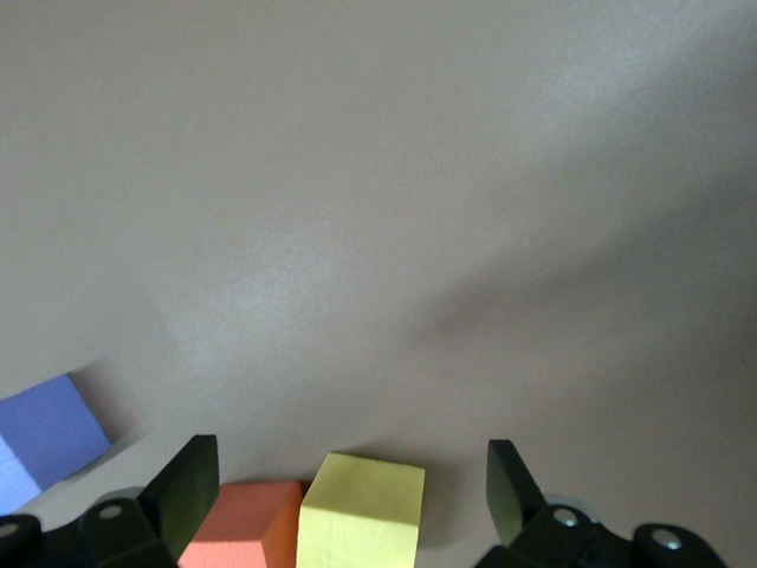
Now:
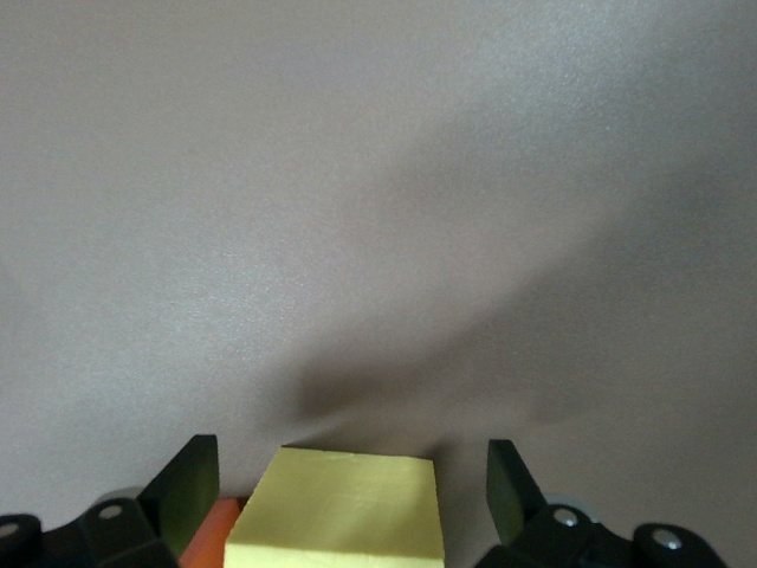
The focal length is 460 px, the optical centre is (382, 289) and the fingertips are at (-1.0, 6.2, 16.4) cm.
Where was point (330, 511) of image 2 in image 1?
[359, 494]
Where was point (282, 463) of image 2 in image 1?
[330, 462]
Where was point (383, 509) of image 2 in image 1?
[389, 496]
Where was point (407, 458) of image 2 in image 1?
[409, 466]
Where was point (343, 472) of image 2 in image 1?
[369, 472]
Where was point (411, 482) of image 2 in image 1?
[409, 481]
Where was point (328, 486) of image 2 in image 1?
[358, 480]
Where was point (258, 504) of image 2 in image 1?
[317, 486]
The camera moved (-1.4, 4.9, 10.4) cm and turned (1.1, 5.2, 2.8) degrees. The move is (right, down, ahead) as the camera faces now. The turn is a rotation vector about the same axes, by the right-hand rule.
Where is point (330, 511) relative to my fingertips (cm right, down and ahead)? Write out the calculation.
Match in image 1: (359, 494)
Lens distortion: small
Without the rotation = (359, 494) rotated by (-1.1, -5.2, -2.8) degrees = (327, 508)
Shift in x = 327 - 330 = -3 px, too small to triangulate
Depth by eye ~ 14.8 cm
Right of the camera = (x - centre x) * depth / focal length = (330 - 382) * 14.8 / 460 = -1.7 cm
Down from the camera = (y - centre y) * depth / focal length = (511 - 289) * 14.8 / 460 = 7.1 cm
Offset = (right, down, depth) - fingertips = (-1.7, 7.1, 14.8) - (-1.0, 6.2, 16.4) = (-0.7, 0.9, -1.6) cm
Between the fingers? yes
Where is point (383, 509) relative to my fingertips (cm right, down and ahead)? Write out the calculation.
Match in image 1: (389, 496)
Lens distortion: small, but the parallax is too slight for a reliable depth
Depth by eye ~ 15.1 cm
Right of the camera = (x - centre x) * depth / focal length = (383 - 382) * 15.1 / 460 = 0.0 cm
Down from the camera = (y - centre y) * depth / focal length = (509 - 289) * 15.1 / 460 = 7.2 cm
Offset = (right, down, depth) - fingertips = (0.0, 7.2, 15.1) - (-1.0, 6.2, 16.4) = (1.0, 1.0, -1.3) cm
Between the fingers? yes
